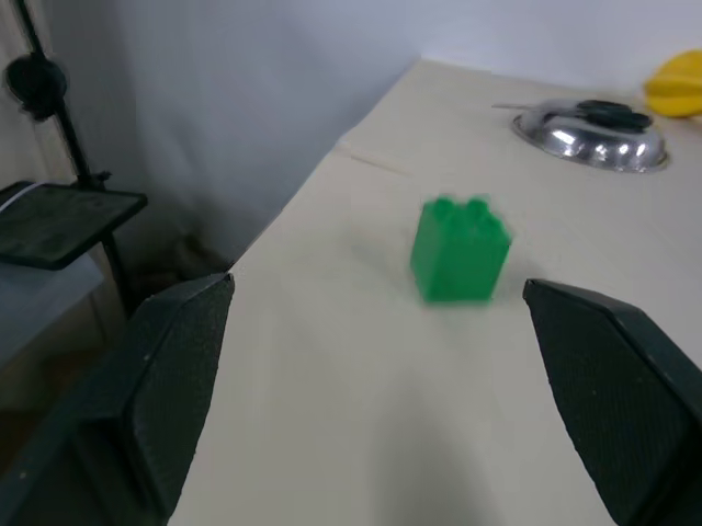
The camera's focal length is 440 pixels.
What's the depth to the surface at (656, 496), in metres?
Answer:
0.062
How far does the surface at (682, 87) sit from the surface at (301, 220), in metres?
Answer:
0.583
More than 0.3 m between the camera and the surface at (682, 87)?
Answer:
Yes.
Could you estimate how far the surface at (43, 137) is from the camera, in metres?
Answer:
0.804
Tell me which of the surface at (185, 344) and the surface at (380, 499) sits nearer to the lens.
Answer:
surface at (185, 344)
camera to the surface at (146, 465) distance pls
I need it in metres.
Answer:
0.061
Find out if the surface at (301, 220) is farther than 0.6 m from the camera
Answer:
No.
